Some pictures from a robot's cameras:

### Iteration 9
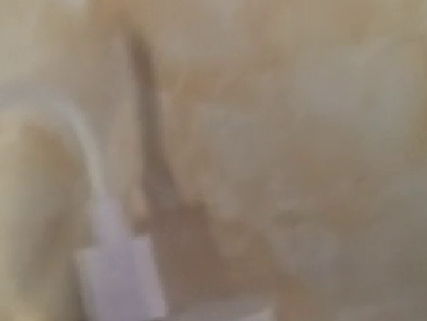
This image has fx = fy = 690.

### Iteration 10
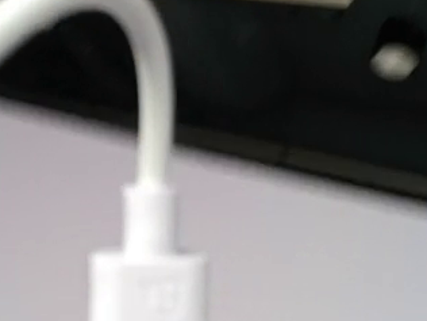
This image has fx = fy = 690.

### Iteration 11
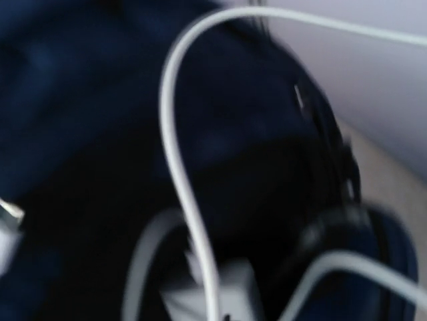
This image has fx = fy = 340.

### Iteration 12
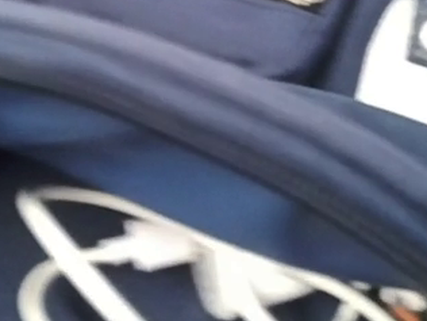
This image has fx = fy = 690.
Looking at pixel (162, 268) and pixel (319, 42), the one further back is pixel (319, 42).
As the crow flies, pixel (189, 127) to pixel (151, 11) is 16.1 centimetres.
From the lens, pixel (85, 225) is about 20.2 centimetres away.
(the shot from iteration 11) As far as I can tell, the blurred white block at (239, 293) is 15.8 centimetres from the camera.
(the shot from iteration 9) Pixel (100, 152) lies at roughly 13.9 centimetres from the camera.
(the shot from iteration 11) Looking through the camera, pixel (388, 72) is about 51.0 centimetres away.
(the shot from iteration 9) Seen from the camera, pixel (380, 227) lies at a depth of 14.2 centimetres.
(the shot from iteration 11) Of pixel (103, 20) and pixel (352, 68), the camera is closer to pixel (103, 20).
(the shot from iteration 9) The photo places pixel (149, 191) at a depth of 13.9 centimetres.
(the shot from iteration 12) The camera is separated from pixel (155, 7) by 25.6 centimetres.
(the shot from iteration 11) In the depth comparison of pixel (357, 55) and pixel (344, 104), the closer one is pixel (357, 55).
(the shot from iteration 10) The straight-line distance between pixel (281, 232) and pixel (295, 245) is 1.9 centimetres.
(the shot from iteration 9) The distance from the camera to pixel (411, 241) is 14.2 centimetres.
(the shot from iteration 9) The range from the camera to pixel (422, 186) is 14.3 centimetres.
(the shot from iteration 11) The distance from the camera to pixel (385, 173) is 53.3 centimetres.
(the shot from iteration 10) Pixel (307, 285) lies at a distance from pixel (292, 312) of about 2.8 centimetres.
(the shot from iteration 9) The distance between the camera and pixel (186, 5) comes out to 14.1 centimetres.
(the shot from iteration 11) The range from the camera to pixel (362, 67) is 55.9 centimetres.
